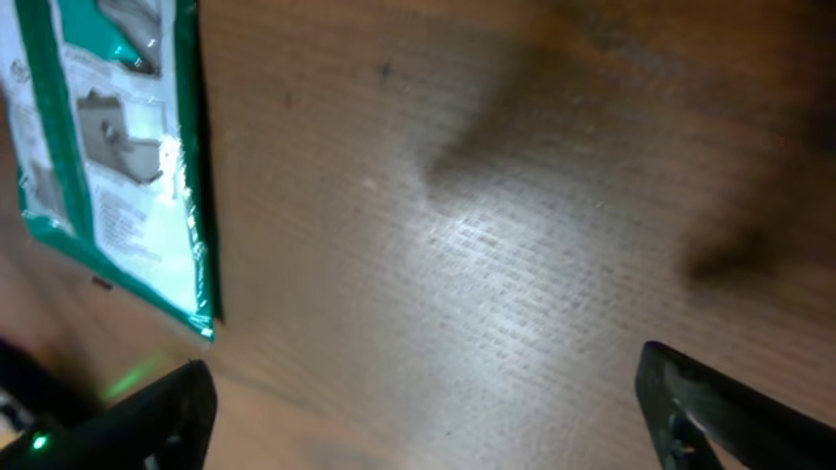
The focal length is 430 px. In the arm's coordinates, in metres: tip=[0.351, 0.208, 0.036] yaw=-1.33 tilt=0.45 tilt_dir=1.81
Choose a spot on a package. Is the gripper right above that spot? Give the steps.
Package: pixel (99, 56)
Where the gripper would land: (480, 288)
Error right in the picture ≈ -0.138 m
Error up in the picture ≈ 0.066 m
Picture right, in the arm's axes = (cos(yaw), sin(yaw)) = (cos(-1.33), sin(-1.33)) = (0.238, -0.971)
Picture up, in the arm's axes = (-sin(yaw), cos(yaw)) = (0.971, 0.238)
Move = error right × picture right + error up × picture up = -0.138 × (0.238, -0.971) + 0.066 × (0.971, 0.238) = (0.031, 0.150) m
Target = tip + move = (0.351, 0.208) + (0.031, 0.150) = (0.382, 0.358) m
Length of the move = √(0.031² + 0.150²) = 0.153 m
Lined up (within 0.02 m)? 0.153 ≥ 0.02, so no
